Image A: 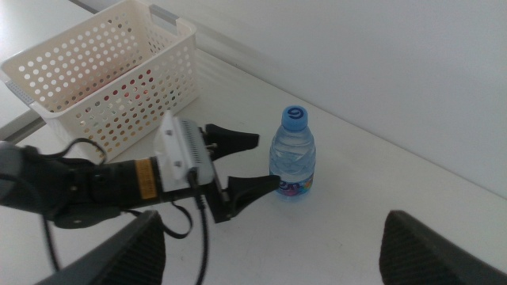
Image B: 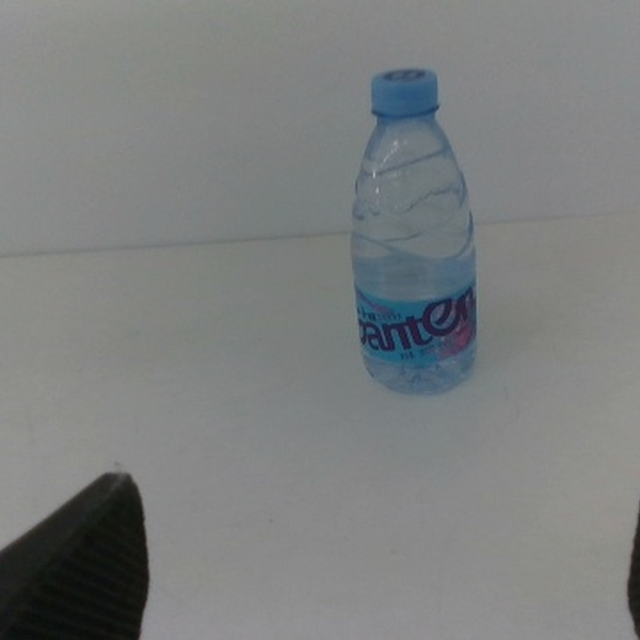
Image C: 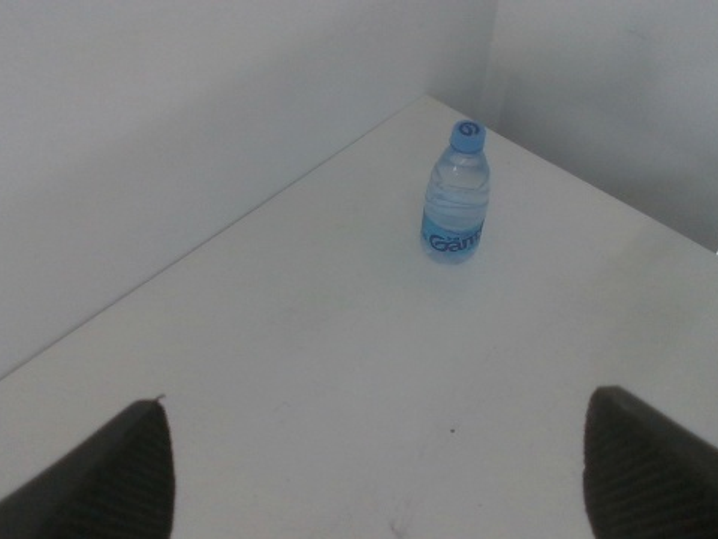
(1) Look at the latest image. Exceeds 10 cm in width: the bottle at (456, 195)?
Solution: Nope
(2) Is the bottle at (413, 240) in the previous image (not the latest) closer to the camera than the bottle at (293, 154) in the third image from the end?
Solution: Yep
